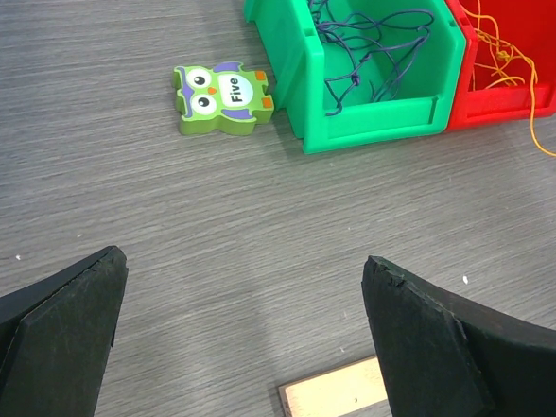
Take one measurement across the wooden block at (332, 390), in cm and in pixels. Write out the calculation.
Real span: about 2.5 cm
Edge pixels: (327, 373), (341, 416)
Apparent span = sqrt((341 - 327)^2 + (416 - 373)^2) = 45 px
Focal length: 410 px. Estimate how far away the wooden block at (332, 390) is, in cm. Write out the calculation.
Depth = focal length * real span / apparent span = 410 * 2.5 / 45 = 22.8 cm
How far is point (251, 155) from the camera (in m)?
0.30
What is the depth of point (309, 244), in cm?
28.7
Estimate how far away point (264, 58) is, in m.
0.34
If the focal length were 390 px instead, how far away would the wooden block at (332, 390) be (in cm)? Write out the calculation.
Depth = focal length * real span / apparent span = 390 * 2.5 / 45 = 21.7 cm
